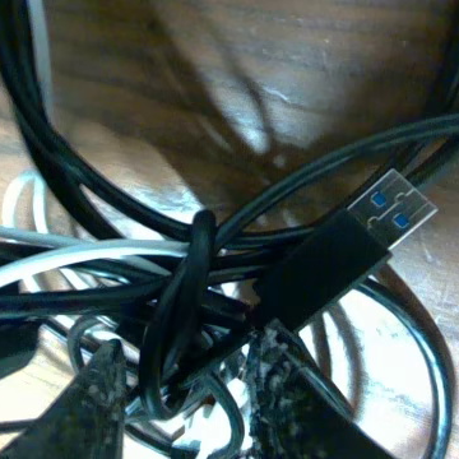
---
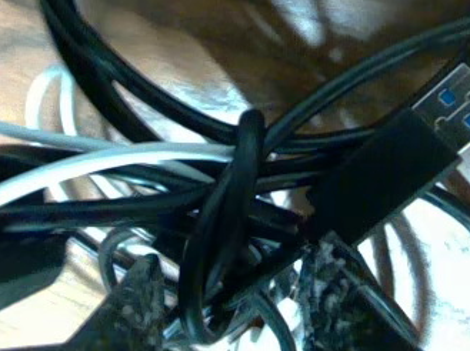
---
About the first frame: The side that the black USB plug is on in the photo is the right.
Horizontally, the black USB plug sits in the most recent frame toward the right.
